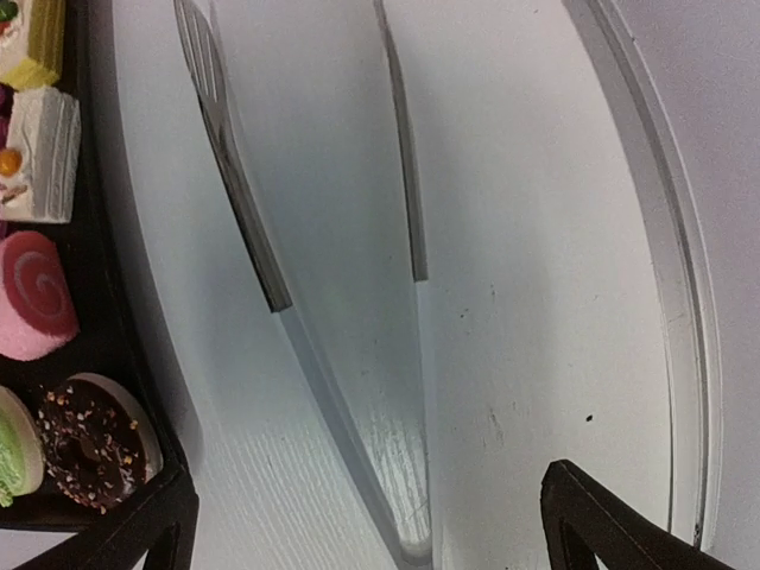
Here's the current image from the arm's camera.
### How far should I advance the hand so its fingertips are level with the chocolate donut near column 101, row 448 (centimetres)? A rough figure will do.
4 centimetres.

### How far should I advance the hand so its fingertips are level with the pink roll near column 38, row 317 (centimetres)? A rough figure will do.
6 centimetres.

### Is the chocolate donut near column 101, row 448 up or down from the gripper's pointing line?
Down.

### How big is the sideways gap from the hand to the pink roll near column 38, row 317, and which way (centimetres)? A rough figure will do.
Left 15 centimetres.

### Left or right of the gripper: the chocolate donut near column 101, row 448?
Left.

